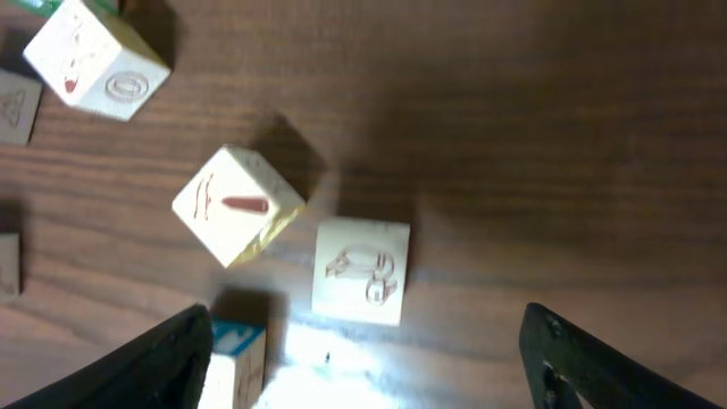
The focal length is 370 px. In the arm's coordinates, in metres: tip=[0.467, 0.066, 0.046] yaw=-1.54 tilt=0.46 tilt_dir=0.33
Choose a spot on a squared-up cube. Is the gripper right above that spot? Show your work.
Squared-up cube: pixel (361, 273)
Where the gripper would land: (371, 309)
Error right in the image ≈ -0.003 m
Error up in the image ≈ 0.012 m
Image right, in the arm's axes = (cos(yaw), sin(yaw)) = (cos(-1.54), sin(-1.54)) = (0.031, -1.000)
Image up, in the arm's axes = (-sin(yaw), cos(yaw)) = (1.000, 0.031)
Move = error right × image right + error up × image up = -0.003 × (0.031, -1.000) + 0.012 × (1.000, 0.031) = (0.012, 0.003) m
New position = tip + move = (0.467, 0.066) + (0.012, 0.003) = (0.479, 0.069) m
Distance to move = √(0.012² + 0.003²) = 0.012 m
Lined up (within 0.02 m)? 0.012 < 0.02, so yes
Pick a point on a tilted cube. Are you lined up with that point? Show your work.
Tilted cube: pixel (239, 205)
Where the gripper would land: (371, 309)
Error right in the image ≈ -0.046 m
Error up in the image ≈ 0.034 m
Image right, in the arm's axes = (cos(yaw), sin(yaw)) = (cos(-1.54), sin(-1.54)) = (0.031, -1.000)
Image up, in the arm's axes = (-sin(yaw), cos(yaw)) = (1.000, 0.031)
Move = error right × image right + error up × image up = -0.046 × (0.031, -1.000) + 0.034 × (1.000, 0.031) = (0.033, 0.047) m
New position = tip + move = (0.467, 0.066) + (0.033, 0.047) = (0.500, 0.113) m
Distance to move = √(0.033² + 0.047²) = 0.057 m
Lined up (within 0.02 m)? 0.057 ≥ 0.02, so no
